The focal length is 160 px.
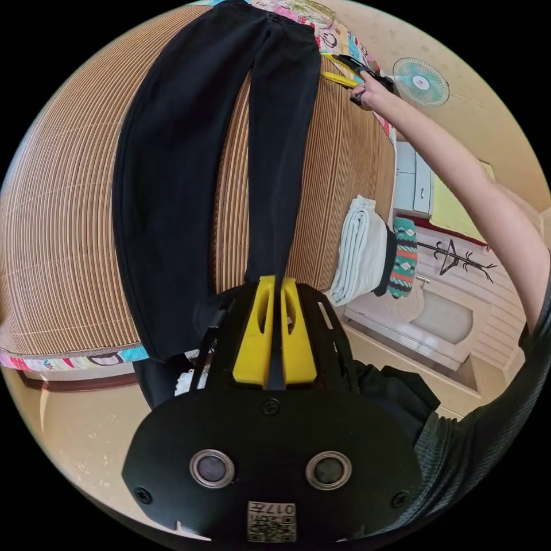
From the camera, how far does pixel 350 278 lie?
504 mm

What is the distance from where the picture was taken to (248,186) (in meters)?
0.236

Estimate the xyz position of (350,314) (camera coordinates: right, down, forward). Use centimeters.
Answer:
(121.1, 53.6, 248.6)

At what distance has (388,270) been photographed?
23.95 inches

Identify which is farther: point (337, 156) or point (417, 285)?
point (417, 285)

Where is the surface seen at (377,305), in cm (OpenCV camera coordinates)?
(149.3, 35.7, 214.1)

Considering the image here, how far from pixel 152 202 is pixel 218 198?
3.79 inches

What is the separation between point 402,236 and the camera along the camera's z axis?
0.532m

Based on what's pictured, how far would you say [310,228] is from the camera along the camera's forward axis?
0.377m

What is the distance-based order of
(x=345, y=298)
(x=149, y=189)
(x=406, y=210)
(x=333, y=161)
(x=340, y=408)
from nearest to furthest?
1. (x=340, y=408)
2. (x=149, y=189)
3. (x=333, y=161)
4. (x=345, y=298)
5. (x=406, y=210)

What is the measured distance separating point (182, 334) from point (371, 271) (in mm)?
637

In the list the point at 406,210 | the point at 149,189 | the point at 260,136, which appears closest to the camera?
the point at 149,189

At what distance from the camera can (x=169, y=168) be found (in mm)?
150

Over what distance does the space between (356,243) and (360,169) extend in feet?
0.909

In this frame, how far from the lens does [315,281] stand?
18.29 inches

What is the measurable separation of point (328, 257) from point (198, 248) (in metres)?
0.374

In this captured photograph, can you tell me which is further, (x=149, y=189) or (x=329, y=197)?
(x=329, y=197)

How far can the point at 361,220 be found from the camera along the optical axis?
439mm

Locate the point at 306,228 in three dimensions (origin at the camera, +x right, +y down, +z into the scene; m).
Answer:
(0.067, -0.124, 0.364)

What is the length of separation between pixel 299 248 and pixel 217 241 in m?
0.195

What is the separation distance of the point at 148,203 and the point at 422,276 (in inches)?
98.06

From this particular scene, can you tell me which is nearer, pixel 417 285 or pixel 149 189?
pixel 149 189

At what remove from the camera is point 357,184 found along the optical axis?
45.9 cm
